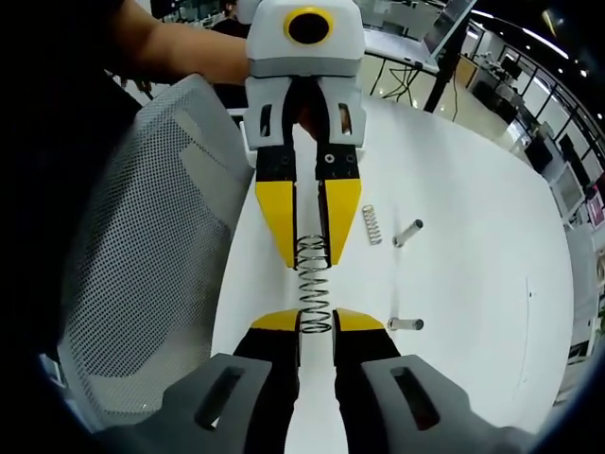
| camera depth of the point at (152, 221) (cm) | 16.5 |
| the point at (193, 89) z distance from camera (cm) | 17.1 |
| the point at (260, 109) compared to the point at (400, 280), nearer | point at (260, 109) |
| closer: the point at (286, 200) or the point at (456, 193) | point at (286, 200) |
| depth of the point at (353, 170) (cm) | 11.7 |
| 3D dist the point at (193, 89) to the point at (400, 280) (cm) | 34.9 |
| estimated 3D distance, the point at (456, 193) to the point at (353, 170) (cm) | 30.1 |
